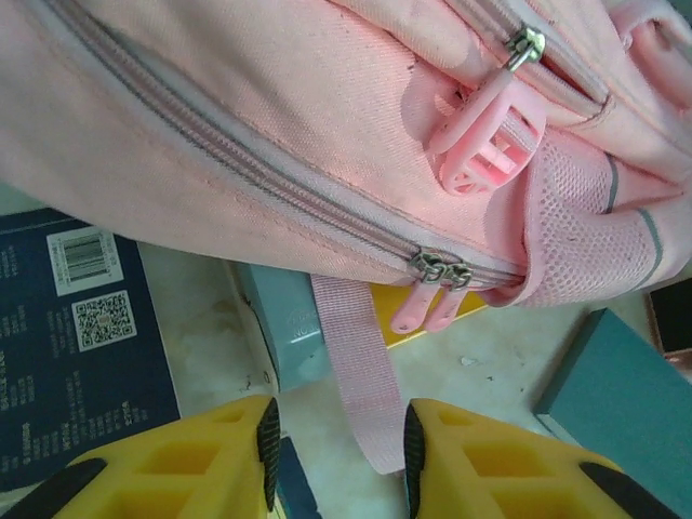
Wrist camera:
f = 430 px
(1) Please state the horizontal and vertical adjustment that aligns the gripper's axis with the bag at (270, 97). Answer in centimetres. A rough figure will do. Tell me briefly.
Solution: Shift 2 cm left and 6 cm up.
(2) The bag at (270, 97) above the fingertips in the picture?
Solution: Yes.
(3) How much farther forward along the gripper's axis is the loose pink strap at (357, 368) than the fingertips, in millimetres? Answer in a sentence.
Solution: The loose pink strap at (357, 368) lies ahead of the gripper tips, along the gripper axis, by 71 mm.
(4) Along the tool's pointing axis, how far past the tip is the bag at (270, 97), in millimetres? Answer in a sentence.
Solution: The bag at (270, 97) lies ahead of the gripper tips, along the gripper axis, by 51 mm.
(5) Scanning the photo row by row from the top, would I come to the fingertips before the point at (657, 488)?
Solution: Yes.
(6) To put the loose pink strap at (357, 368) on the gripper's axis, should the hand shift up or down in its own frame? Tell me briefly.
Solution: Move down.
